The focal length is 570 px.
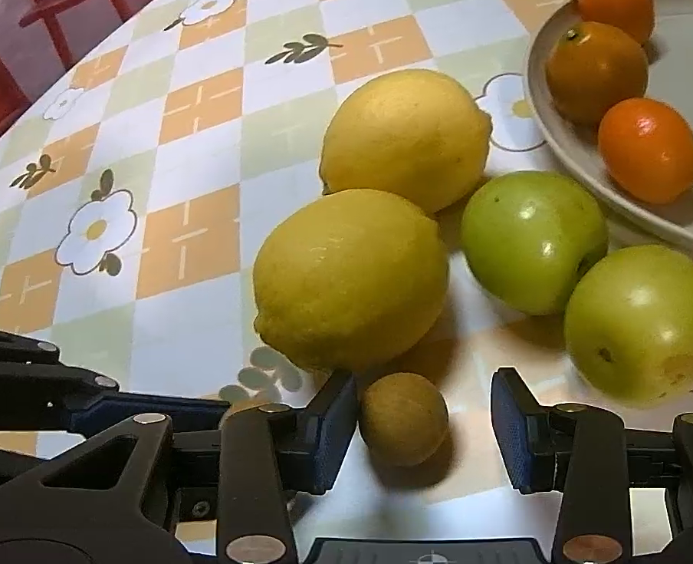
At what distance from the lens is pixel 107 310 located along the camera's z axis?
0.256 m

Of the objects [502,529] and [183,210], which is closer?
[502,529]

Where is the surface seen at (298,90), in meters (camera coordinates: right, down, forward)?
(-0.029, -0.105, 0.307)

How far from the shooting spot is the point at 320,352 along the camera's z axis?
0.163 metres

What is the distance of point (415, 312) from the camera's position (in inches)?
6.57

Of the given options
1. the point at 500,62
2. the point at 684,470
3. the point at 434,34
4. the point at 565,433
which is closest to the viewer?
the point at 684,470

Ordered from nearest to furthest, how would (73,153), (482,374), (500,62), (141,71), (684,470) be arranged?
(684,470)
(482,374)
(500,62)
(73,153)
(141,71)

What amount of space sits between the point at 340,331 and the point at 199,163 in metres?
0.176

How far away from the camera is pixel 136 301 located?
254 millimetres

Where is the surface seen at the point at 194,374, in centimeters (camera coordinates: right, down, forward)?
(-6.1, 3.7, 22.0)

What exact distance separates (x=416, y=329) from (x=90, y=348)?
0.161m

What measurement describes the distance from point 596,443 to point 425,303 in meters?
0.089

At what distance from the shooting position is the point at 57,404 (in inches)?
6.21

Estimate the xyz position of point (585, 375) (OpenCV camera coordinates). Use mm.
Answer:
(68, 28, 154)

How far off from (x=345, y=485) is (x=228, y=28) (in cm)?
33.5

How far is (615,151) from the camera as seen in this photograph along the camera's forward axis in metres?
0.184

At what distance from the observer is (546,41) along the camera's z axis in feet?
0.772

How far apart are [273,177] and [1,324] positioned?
176 millimetres

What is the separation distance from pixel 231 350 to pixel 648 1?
0.799ft

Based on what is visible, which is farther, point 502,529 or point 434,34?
point 434,34

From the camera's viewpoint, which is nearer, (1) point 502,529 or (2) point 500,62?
(1) point 502,529

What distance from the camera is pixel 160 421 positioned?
0.314 ft

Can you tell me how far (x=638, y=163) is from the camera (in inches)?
6.97
